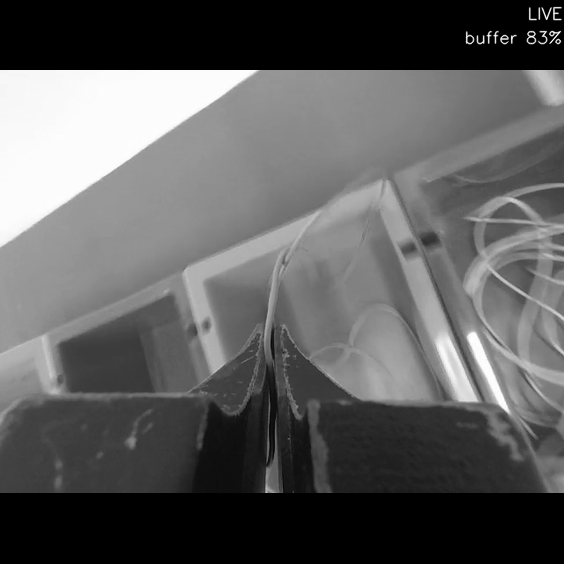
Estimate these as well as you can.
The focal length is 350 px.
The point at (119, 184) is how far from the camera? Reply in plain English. The depth is 323 millimeters.
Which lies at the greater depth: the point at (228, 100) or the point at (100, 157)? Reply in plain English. That would be the point at (100, 157).
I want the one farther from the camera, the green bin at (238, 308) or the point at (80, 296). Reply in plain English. The point at (80, 296) is further.
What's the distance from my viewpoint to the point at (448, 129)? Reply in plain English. About 226 millimeters from the camera.
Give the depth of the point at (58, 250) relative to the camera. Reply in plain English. Depth: 347 millimeters.
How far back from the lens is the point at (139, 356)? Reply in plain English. I'd say 291 millimeters.
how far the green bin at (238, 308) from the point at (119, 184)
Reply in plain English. They're about 196 millimeters apart.
